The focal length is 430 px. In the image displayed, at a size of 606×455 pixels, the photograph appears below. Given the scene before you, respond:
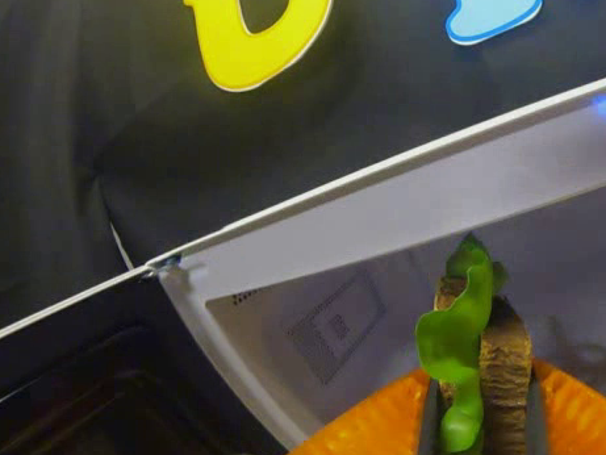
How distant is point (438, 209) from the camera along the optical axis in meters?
0.124

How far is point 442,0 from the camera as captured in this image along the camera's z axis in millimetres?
392

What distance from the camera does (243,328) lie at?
0.215m

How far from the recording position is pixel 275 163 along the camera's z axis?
600mm

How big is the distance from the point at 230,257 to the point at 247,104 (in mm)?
472

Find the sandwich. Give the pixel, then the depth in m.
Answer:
(479, 368), 0.113 m

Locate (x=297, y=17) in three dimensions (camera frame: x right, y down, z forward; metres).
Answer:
(-0.031, -0.305, 0.509)

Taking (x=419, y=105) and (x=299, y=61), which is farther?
(x=299, y=61)

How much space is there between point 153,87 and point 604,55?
2.354ft

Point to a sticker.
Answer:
(337, 326)

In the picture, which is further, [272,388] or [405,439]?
[272,388]

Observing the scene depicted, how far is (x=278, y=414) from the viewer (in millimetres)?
207

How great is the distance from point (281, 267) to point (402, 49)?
1.255ft

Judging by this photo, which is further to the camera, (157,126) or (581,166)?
(157,126)

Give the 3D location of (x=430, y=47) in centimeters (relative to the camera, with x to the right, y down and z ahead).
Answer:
(12.5, -22.5, 41.7)

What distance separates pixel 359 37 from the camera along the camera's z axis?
466mm

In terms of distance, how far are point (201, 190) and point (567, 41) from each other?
0.586 meters

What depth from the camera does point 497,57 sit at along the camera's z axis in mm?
375

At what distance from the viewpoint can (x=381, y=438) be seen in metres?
0.097
